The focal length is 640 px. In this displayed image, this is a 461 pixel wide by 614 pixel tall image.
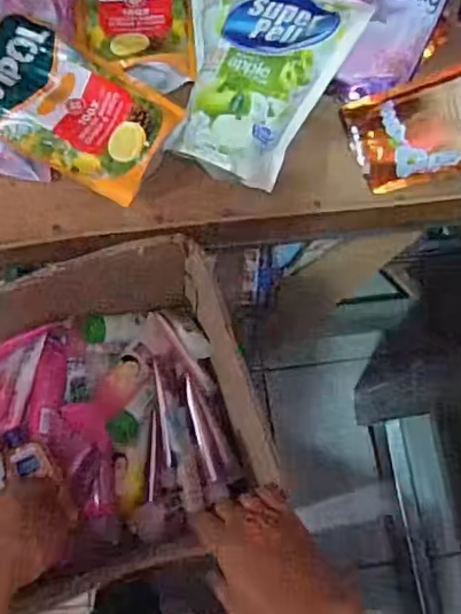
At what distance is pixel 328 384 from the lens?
4.608ft

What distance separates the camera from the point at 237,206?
0.666m

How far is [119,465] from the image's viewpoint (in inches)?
33.27

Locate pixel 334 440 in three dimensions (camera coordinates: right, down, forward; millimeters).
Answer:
(214, 273, 1396)

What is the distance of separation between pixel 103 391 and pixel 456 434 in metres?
0.801

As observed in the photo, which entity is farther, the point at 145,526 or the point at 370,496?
the point at 370,496

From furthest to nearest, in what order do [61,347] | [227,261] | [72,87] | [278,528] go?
1. [227,261]
2. [61,347]
3. [72,87]
4. [278,528]

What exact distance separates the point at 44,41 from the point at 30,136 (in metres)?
0.103

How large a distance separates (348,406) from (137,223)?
0.862 m

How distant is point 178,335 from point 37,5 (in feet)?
1.423

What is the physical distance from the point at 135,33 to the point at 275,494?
1.547 ft

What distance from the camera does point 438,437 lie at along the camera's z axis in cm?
131.8

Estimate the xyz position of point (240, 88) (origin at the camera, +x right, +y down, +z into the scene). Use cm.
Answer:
(0.9, -21.2, 60.4)

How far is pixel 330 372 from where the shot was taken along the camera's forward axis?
1.400 metres

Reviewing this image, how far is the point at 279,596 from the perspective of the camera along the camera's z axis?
525 millimetres

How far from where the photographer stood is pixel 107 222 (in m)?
0.649

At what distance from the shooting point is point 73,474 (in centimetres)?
73.8

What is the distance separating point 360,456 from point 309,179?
85.6cm

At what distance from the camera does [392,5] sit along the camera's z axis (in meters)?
0.649

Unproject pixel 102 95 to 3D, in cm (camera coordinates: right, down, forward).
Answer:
(-12.8, -21.2, 61.8)

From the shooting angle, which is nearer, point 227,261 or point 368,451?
point 227,261

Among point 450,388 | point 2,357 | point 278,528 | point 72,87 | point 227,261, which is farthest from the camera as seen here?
point 450,388

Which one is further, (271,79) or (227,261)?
(227,261)
